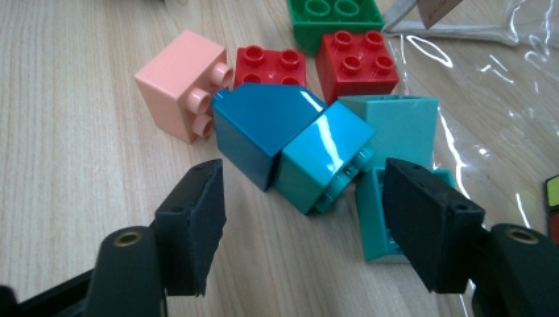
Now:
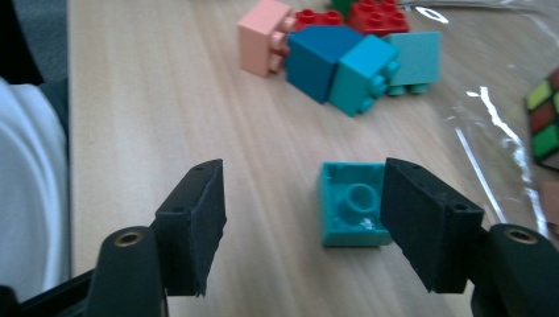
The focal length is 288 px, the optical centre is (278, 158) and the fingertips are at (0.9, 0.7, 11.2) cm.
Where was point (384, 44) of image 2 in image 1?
[355, 119]
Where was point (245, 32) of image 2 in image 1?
[148, 91]
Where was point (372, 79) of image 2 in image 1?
[331, 183]
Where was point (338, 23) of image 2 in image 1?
[296, 70]
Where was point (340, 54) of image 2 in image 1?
[285, 140]
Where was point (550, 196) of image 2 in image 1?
out of view
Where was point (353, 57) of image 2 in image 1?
[304, 146]
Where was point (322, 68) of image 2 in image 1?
[259, 156]
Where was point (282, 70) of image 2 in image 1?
[213, 135]
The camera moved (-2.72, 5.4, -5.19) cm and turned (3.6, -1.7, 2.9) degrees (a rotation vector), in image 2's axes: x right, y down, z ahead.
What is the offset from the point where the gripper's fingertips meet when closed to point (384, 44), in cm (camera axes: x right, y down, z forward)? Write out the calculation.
Same point in image 1: (355, 119)
Lens distortion: small
Corrected for the turn = (355, 119) rotated by (-3.6, 1.7, -2.9) degrees = (362, 133)
Shift in y = 133 - 44 = 89 px
Pixels from centre = 133 - 158 = -25 px
Depth = (focal length · move down - pixels from centre · move ahead) / shift = (288 · 5.4 - (-25) · (-5.19)) / 89 = (1555.2 - 129.75) / 89 = 1425.45 / 89 = 16.0 cm
Right of the camera = (x - centre x) · depth / focal length = (384 - 278) · 16.0 / 288 = 5.9 cm
Down from the camera = (y - centre y) · depth / focal length = (44 - 158) · 16.0 / 288 = -6.3 cm
Offset = (right, down, depth) - fingertips = (5.9, -6.3, 16.0) - (0.9, 0.7, 11.2) = (5.0, -7.0, 4.8) cm
If I closed now, would that point be between the fingertips? no
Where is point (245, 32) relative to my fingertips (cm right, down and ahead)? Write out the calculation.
Same point in image 1: (148, 91)
Lens distortion: small
Corrected for the turn = (148, 91) rotated by (-3.6, 1.7, -2.9) degrees = (157, 117)
Shift in x = 157 - 245 = -88 px
Pixels from centre = 157 - 278 = -121 px
Depth = (focal length · move right - pixels from centre · move ahead) / shift = (288 · (-2.72) - (-121) · (-5.19)) / (-88) = (-783.36 - 627.99) / (-88) = -1411.35 / (-88) = 16.0 cm
Right of the camera = (x - centre x) · depth / focal length = (245 - 278) · 16.0 / 288 = -1.8 cm
Down from the camera = (y - centre y) · depth / focal length = (32 - 158) · 16.0 / 288 = -7.0 cm
Offset = (right, down, depth) - fingertips = (-1.8, -7.0, 16.0) - (0.9, 0.7, 11.2) = (-2.7, -7.7, 4.8) cm
If I closed now, would that point be between the fingertips? no
